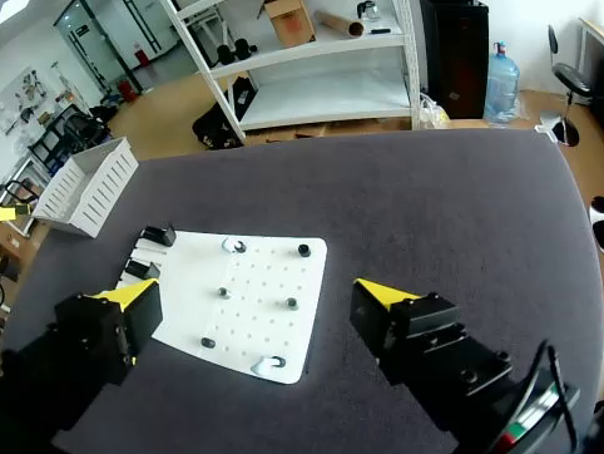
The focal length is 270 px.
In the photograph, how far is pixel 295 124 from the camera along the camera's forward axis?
163.1 centimetres

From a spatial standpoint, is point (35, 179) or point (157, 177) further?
point (35, 179)

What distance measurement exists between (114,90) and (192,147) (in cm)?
321.0

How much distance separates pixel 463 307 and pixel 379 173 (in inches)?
7.84

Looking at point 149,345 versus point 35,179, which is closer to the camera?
point 149,345

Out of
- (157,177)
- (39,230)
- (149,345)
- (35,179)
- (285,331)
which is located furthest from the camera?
(35,179)

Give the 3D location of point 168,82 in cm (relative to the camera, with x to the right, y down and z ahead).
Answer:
(-204.7, -224.3, 330.5)

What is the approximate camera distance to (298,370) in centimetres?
22.5

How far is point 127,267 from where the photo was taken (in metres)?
0.313

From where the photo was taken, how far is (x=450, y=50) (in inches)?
39.76

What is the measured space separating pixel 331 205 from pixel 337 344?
16.7cm

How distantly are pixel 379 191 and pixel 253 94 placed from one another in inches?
71.64

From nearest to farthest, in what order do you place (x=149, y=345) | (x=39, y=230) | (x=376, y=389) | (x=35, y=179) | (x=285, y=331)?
(x=376, y=389)
(x=285, y=331)
(x=149, y=345)
(x=39, y=230)
(x=35, y=179)

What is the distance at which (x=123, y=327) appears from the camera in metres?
0.065

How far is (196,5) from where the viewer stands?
3.043 ft

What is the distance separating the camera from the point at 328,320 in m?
0.253

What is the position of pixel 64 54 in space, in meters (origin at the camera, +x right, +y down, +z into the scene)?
(-3.933, -2.808, 2.344)

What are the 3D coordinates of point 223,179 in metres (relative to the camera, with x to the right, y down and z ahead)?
(-0.126, -0.075, 0.412)

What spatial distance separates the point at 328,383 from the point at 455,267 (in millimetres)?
167

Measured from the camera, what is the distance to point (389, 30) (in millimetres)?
978

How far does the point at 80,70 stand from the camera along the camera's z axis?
2.770 metres

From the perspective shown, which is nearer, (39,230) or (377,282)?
(377,282)

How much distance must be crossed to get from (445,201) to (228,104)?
155.0 centimetres
